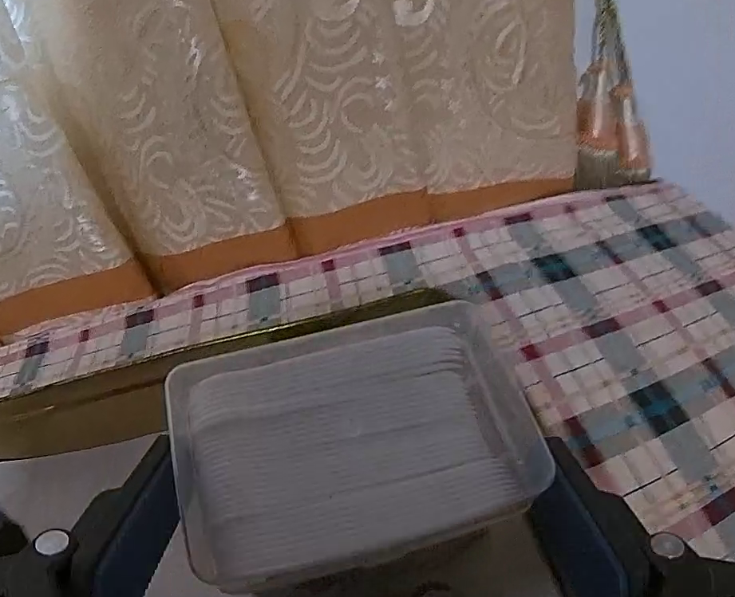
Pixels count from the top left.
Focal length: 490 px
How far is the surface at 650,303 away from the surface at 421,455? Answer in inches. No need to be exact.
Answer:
8 in
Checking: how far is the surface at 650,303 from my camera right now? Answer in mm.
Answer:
234 mm
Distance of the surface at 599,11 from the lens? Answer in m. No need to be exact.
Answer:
0.29 m
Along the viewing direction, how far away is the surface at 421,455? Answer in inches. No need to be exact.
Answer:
4 in
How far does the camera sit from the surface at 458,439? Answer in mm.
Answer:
99 mm
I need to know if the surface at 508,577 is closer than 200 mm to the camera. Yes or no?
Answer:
yes
